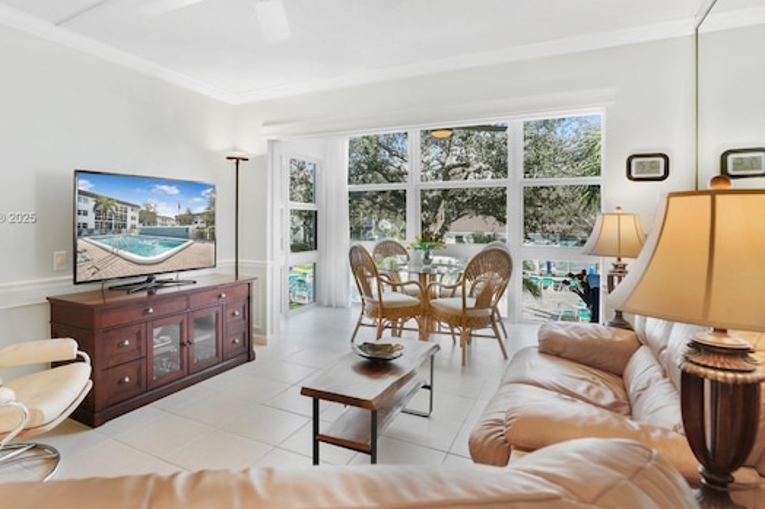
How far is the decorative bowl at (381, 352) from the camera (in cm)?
254.5
